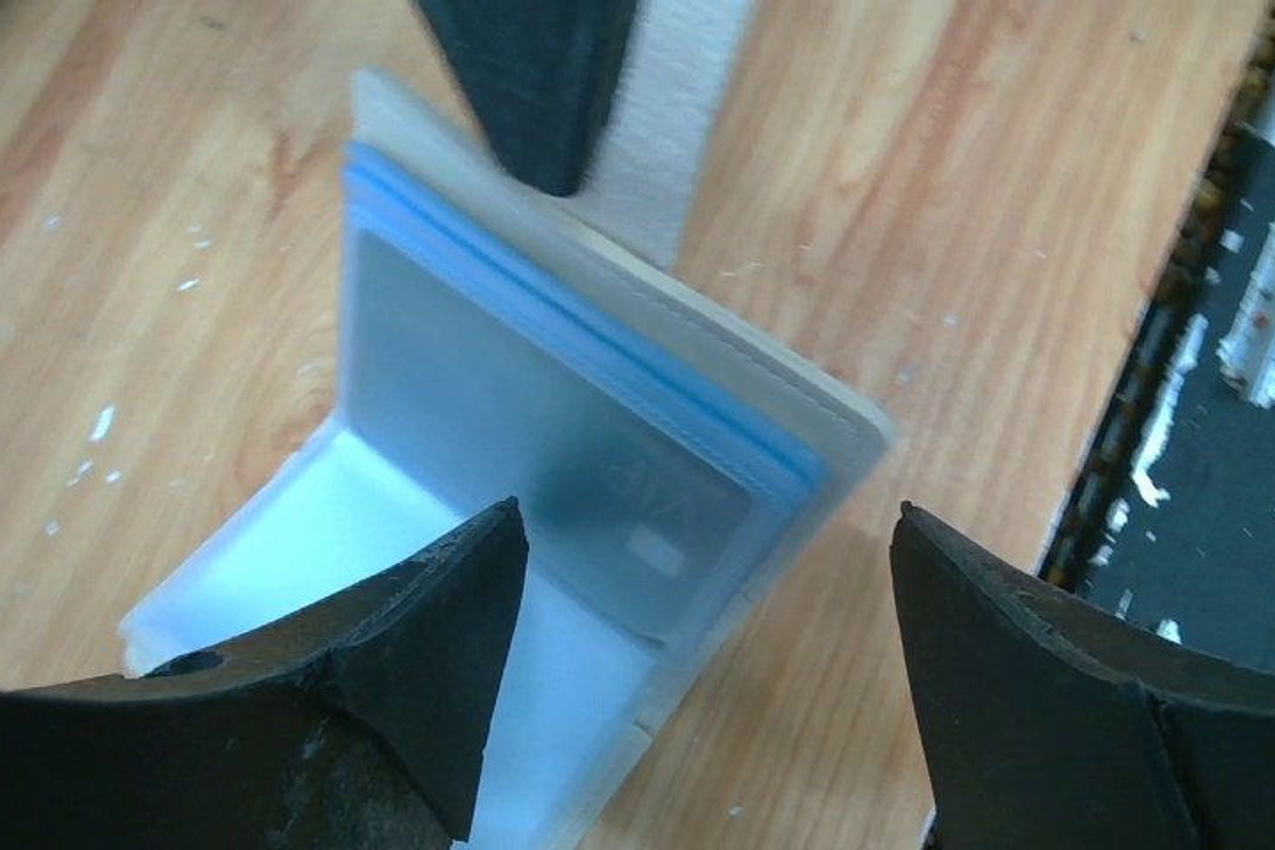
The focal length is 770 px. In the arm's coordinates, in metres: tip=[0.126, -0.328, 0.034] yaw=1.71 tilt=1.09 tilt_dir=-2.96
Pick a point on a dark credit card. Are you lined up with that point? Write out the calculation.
Dark credit card: pixel (564, 470)
Where the gripper would land, going straight down: (709, 521)
Gap right in the image ≈ -0.026 m
Gap up in the image ≈ 0.009 m
Image right, in the arm's axes = (cos(yaw), sin(yaw)) = (cos(1.71), sin(1.71)) = (-0.139, 0.990)
Image up, in the arm's axes = (-sin(yaw), cos(yaw)) = (-0.990, -0.139)
Move = gap right × image right + gap up × image up = -0.026 × (-0.139, 0.990) + 0.009 × (-0.990, -0.139) = (-0.005, -0.027) m
Target = tip + move = (0.126, -0.328) + (-0.005, -0.027) = (0.121, -0.355) m
Length of the move = √((-0.005)² + (-0.027)²) = 0.027 m
Lined up (within 0.02 m)? 0.027 ≥ 0.02, so no
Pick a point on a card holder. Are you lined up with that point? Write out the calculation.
Card holder: pixel (537, 408)
Where the gripper would land, going straight down: (709, 521)
Gap right in the image ≈ -0.029 m
Gap up in the image ≈ 0.018 m
Image right, in the arm's axes = (cos(yaw), sin(yaw)) = (cos(1.71), sin(1.71)) = (-0.139, 0.990)
Image up, in the arm's axes = (-sin(yaw), cos(yaw)) = (-0.990, -0.139)
Move = gap right × image right + gap up × image up = -0.029 × (-0.139, 0.990) + 0.018 × (-0.990, -0.139) = (-0.014, -0.031) m
Target = tip + move = (0.126, -0.328) + (-0.014, -0.031) = (0.112, -0.359) m
Length of the move = √((-0.014)² + (-0.031)²) = 0.034 m
Lined up (within 0.02 m)? 0.034 ≥ 0.02, so no
